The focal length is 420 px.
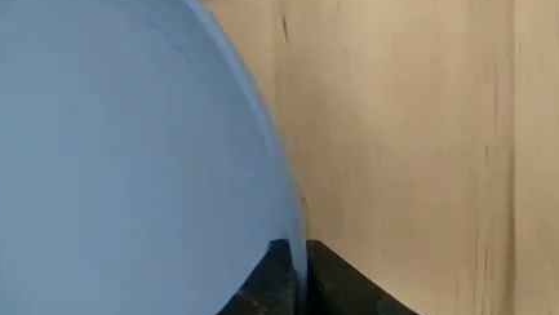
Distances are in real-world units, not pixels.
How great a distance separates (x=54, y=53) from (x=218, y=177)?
7.1 cm

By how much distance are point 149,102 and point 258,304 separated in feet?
0.27

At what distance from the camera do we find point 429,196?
0.16 meters

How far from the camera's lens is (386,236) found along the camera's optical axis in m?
0.17

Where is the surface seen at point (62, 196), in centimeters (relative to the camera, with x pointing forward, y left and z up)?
(14.8, 7.9, -1.4)

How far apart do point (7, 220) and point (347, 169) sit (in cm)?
13.7

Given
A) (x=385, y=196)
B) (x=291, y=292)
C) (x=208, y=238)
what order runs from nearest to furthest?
(x=291, y=292), (x=208, y=238), (x=385, y=196)

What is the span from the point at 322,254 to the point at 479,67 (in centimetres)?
10.3

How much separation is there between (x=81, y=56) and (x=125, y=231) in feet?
0.20

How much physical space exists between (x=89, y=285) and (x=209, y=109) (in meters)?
0.09

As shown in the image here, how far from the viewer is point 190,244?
130 millimetres

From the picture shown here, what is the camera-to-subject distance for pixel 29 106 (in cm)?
14.5

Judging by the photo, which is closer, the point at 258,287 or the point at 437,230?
the point at 258,287

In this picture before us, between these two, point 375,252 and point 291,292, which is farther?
point 375,252

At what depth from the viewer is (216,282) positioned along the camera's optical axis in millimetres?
126

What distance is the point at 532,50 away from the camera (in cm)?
15.0

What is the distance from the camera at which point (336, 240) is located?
6.85 inches

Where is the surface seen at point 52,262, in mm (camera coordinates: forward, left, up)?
(154, 87, -40)

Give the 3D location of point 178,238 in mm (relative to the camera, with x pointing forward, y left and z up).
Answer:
(132, 32, -26)

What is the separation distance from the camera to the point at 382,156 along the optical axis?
16.8 centimetres

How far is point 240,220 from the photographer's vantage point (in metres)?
0.12

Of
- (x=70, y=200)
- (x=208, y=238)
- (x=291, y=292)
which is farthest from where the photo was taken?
(x=70, y=200)
